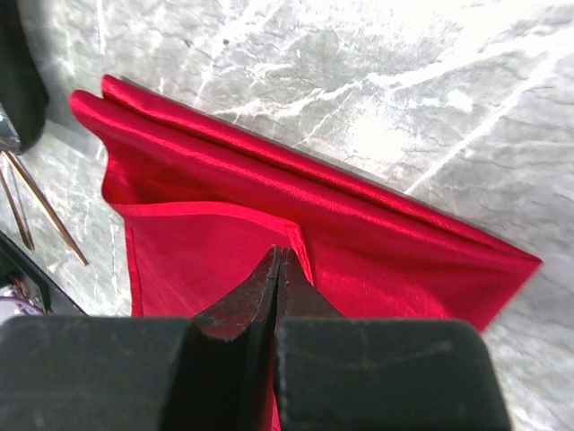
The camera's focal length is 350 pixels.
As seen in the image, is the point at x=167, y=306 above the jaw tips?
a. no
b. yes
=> a
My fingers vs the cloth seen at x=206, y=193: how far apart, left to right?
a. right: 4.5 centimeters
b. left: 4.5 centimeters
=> b
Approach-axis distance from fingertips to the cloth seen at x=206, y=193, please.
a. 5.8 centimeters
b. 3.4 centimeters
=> a
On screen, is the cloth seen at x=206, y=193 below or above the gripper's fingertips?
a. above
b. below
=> a
